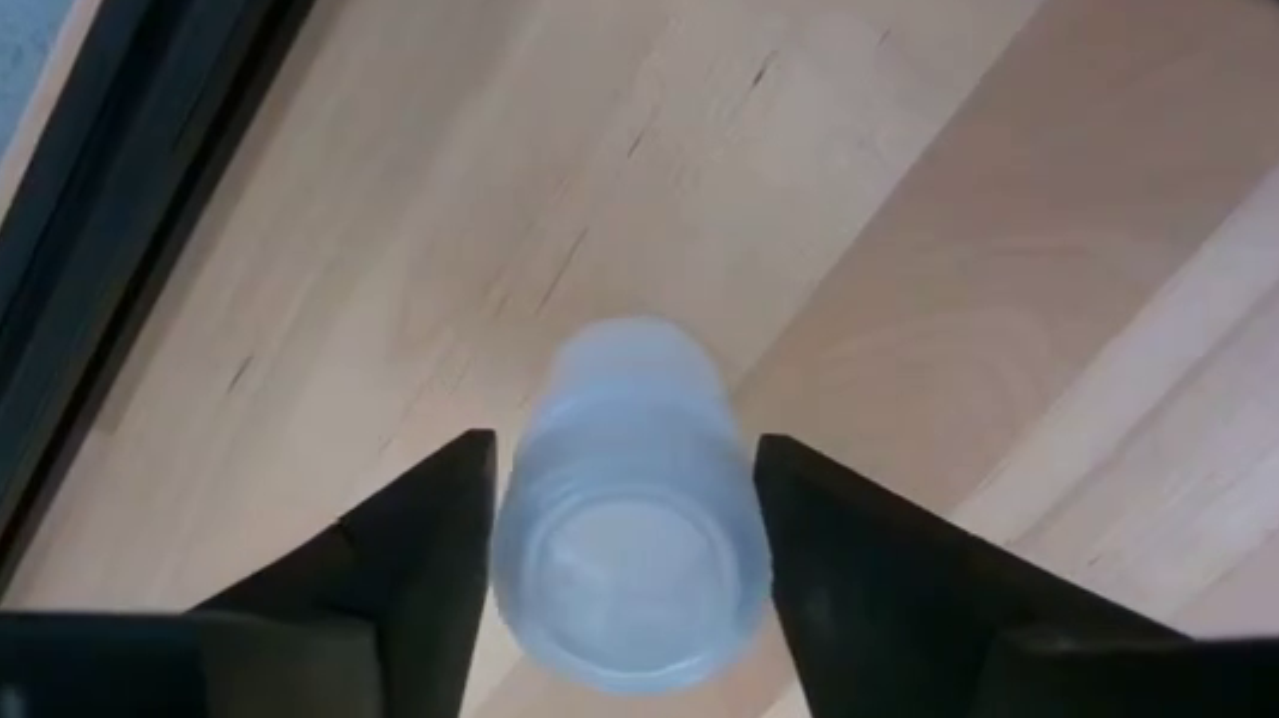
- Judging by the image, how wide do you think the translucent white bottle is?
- about 3.0cm
